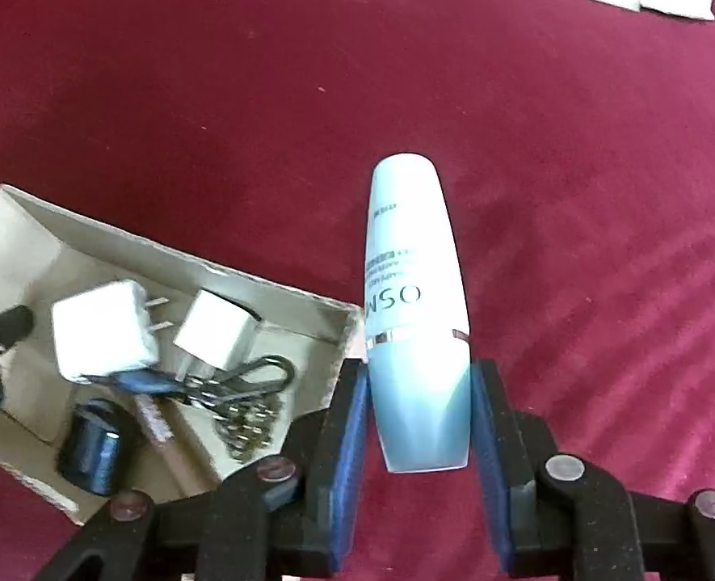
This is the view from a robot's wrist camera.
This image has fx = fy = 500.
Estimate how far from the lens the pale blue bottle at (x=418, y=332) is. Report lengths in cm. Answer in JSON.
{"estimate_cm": 11.7}
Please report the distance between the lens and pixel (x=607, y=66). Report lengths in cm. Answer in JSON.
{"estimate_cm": 26.7}
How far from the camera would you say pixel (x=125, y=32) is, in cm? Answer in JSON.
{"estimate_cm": 33.3}
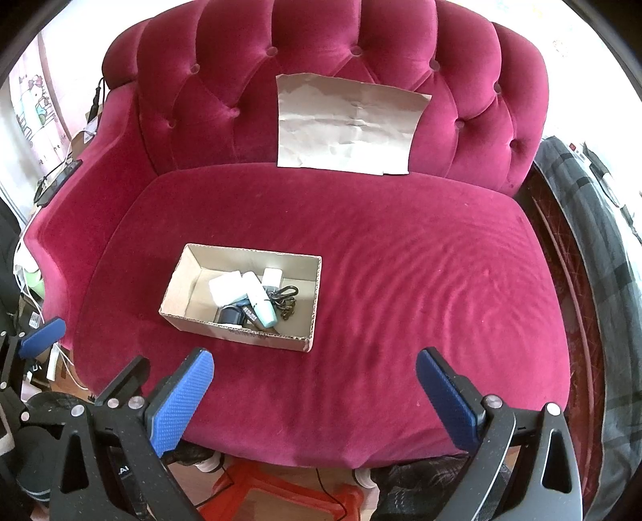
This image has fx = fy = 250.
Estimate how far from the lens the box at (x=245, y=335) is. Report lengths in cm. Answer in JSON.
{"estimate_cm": 29.7}
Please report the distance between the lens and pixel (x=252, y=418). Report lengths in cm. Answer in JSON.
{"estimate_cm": 29.2}
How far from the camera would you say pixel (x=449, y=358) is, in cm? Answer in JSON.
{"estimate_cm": 32.9}
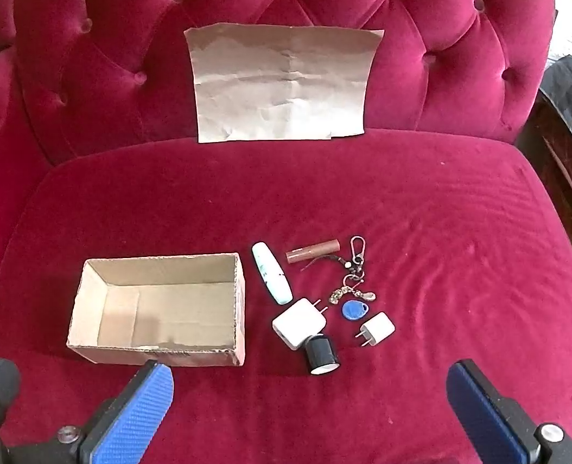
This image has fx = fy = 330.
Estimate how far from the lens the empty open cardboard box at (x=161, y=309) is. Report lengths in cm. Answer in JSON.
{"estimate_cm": 41.1}
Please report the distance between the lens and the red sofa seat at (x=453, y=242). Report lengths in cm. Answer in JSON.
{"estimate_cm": 46.0}
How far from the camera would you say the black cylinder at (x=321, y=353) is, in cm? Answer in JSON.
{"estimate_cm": 35.1}
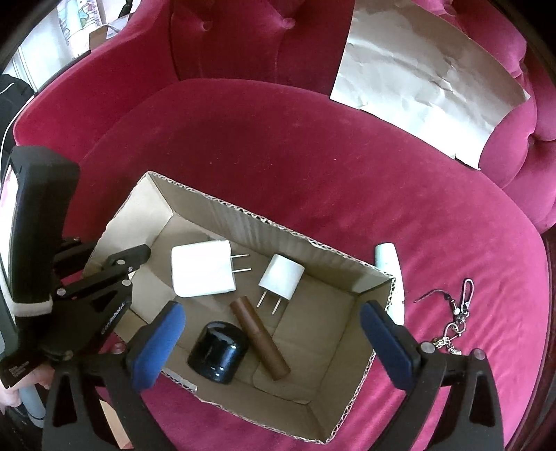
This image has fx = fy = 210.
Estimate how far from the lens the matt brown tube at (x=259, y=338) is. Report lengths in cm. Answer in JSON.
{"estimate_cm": 15.4}
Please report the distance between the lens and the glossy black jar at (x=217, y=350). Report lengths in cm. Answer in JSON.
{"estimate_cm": 13.3}
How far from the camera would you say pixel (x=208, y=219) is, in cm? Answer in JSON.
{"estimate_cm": 17.8}
